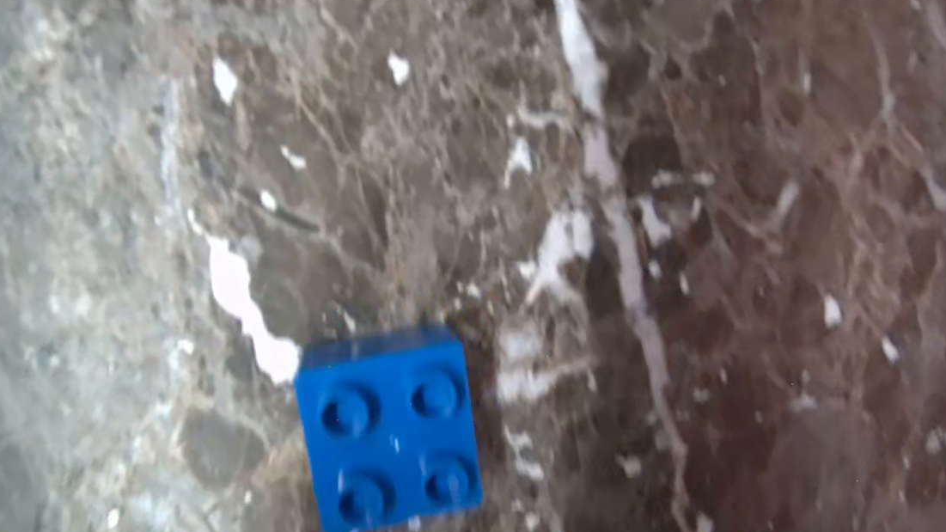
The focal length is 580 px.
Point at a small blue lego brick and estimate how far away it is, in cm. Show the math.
Location: (382, 394)
Edge pixels: (307, 444), (472, 417)
Size in the image = sqrt((472 - 307)**2 + (444 - 417)**2) = 167 px
Real size ~ 3.1 cm
Depth = focal length * real size / size in the image = 580 * 3.1 / 167 = 10.8 cm
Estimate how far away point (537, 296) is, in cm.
12.9
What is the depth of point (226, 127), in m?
0.11
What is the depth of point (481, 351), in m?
0.13
